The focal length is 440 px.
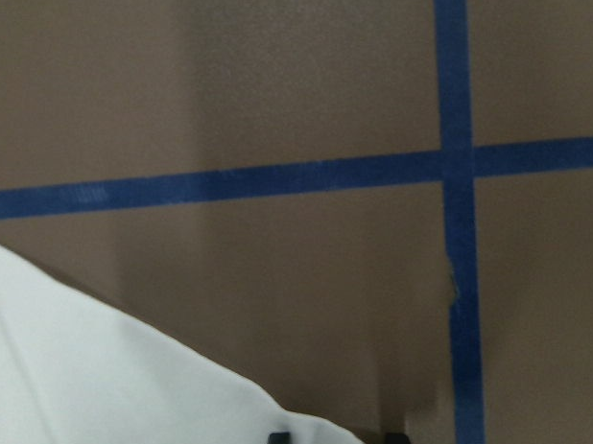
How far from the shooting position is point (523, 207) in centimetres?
14.5

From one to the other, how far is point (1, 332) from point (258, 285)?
91 millimetres

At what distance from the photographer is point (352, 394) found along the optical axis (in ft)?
0.506

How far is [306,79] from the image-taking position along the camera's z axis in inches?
5.64

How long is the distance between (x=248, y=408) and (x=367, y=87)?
0.376 feet

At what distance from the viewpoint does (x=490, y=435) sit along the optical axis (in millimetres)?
154

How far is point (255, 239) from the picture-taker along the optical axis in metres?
0.150

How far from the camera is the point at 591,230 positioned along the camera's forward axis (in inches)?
5.70

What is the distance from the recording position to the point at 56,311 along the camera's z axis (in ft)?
0.502

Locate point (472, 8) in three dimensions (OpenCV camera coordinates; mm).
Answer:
(56, -68, 139)

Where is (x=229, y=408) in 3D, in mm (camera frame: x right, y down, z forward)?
(-23, 64, 153)

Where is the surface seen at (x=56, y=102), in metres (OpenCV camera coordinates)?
(-0.080, -0.040, 0.148)

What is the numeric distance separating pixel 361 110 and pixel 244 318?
0.080m

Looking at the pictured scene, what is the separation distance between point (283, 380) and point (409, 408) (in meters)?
0.045

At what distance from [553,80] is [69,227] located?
16.7 cm

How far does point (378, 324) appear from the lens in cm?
15.1

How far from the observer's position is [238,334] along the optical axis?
0.505 ft

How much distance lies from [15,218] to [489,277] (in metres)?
0.162
